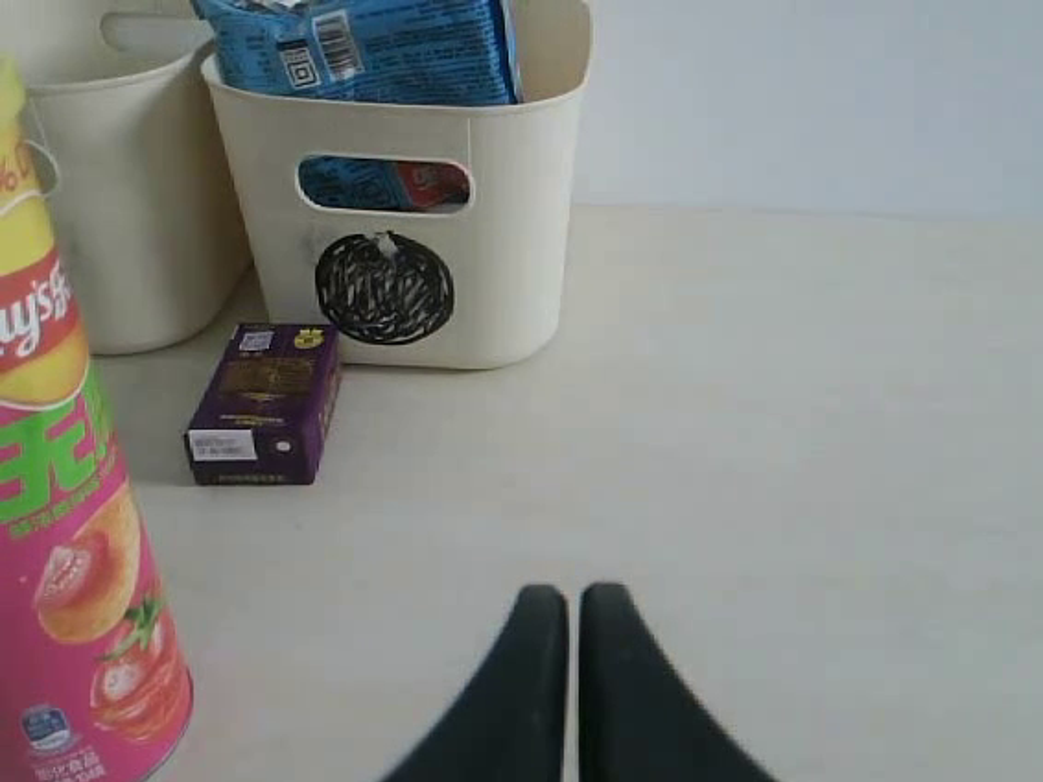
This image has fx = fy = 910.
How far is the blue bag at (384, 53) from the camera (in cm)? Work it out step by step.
Real span: about 13.8 cm
Edge pixels: (216, 53), (515, 53)
Span in the image = 515 - 216 = 299 px
Distance = focal length * real span / span in the image = 910 * 13.8 / 299 = 42.0 cm
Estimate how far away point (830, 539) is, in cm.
38.2
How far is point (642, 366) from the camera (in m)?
0.487
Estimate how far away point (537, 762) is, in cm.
7.6
